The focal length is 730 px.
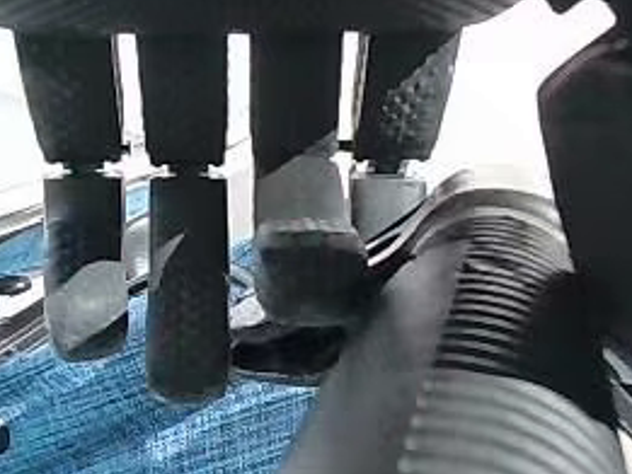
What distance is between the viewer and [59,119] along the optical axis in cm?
12.8

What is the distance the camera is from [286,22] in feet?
0.326

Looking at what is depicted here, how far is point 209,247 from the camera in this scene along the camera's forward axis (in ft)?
0.417

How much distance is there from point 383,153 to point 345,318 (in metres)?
0.037

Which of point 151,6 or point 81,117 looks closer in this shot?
point 151,6

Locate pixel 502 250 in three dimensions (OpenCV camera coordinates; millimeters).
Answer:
(25, 2, 100)

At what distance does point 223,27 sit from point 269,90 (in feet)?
0.090

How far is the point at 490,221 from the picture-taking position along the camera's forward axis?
0.365 feet

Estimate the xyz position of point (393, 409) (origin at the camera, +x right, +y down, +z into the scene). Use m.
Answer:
(0.008, 0.018, 0.074)

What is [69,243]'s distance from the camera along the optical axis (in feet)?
0.427

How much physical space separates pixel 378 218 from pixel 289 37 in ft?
0.119

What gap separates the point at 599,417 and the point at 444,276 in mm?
25

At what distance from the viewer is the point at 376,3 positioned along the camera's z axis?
9.7cm

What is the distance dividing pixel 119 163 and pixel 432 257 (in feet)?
0.216

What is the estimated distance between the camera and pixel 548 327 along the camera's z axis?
85 mm

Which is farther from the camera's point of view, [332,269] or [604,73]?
[332,269]

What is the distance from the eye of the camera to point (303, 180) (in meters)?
0.128

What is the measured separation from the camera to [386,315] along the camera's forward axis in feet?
0.306

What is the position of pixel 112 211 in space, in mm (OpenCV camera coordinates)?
(-38, -5, 133)
